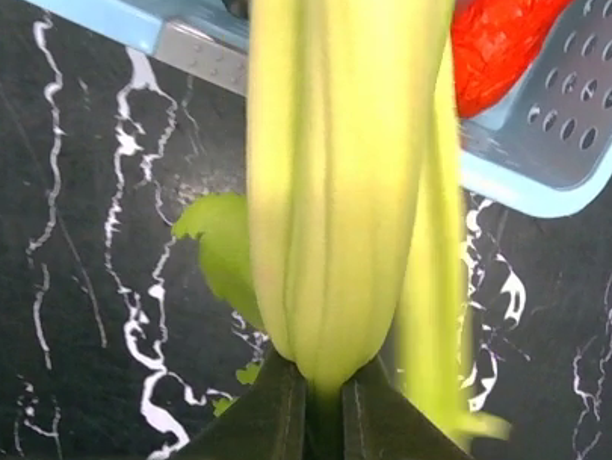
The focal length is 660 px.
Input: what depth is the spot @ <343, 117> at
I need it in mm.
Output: about 94 mm
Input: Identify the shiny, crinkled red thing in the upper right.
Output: It looks like something in crinkled red plastic wrapping, though what it holds isn't clear.
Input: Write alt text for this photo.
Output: A gripper holds a pale yellow-green stalk, like celery, above a dark marbled surface beside a light-blue basket.
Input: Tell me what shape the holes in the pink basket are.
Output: They're oval, but the basket is light blue.
